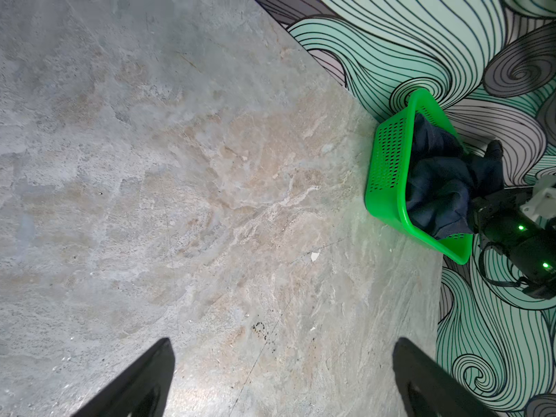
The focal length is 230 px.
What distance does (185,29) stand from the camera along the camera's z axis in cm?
28.5

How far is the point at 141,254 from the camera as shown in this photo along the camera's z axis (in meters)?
0.248

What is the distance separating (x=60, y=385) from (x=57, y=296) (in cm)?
7.4

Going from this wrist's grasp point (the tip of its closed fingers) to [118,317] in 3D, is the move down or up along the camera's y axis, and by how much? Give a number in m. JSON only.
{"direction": "down", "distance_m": 0.048}

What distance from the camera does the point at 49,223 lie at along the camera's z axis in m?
0.209

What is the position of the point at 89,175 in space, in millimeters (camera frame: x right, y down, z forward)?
(-178, -29, 227)

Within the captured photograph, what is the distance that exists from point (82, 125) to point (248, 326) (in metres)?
0.280

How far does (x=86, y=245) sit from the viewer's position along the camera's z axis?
0.222 metres

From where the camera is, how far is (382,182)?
0.428 metres

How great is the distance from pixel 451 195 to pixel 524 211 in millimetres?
98

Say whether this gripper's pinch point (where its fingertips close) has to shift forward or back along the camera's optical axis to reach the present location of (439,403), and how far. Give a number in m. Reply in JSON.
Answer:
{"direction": "back", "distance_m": 0.028}

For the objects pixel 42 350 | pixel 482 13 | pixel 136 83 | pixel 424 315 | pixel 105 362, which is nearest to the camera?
pixel 42 350

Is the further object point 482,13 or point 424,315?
point 424,315

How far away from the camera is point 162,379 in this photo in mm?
83

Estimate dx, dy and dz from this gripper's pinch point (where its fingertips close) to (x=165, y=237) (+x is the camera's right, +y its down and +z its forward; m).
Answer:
(-0.126, -0.023, 0.169)

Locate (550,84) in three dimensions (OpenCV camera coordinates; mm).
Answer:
(461, -196, 389)

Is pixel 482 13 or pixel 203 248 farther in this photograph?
pixel 482 13

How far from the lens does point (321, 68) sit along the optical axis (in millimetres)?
423

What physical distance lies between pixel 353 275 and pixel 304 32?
417 millimetres

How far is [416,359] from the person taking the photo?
3.04 inches

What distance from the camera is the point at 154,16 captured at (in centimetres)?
26.6

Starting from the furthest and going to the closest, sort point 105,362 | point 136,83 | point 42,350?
point 136,83 > point 105,362 > point 42,350

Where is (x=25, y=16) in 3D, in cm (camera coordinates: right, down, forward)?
(-21.4, -15.3, 20.7)

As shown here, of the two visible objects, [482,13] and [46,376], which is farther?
[482,13]

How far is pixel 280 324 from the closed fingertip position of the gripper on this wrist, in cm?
27.8

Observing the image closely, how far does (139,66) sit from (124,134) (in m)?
0.071

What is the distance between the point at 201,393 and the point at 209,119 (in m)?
0.310
